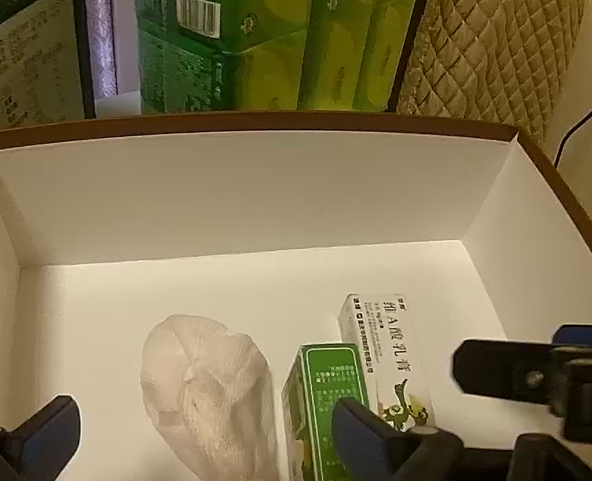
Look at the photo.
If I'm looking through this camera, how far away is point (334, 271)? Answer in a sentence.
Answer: In this image, the depth of point (334, 271) is roughly 36.4 cm.
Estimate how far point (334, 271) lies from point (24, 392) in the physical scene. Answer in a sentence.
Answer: Point (334, 271) lies at a distance from point (24, 392) of about 22.1 cm.
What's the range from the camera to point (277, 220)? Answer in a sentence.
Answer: The distance from the camera to point (277, 220) is 34.0 cm.
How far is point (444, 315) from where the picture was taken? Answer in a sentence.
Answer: Seen from the camera, point (444, 315) lies at a depth of 35.6 cm.
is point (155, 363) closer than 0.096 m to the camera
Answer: no
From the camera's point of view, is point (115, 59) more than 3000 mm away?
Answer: no
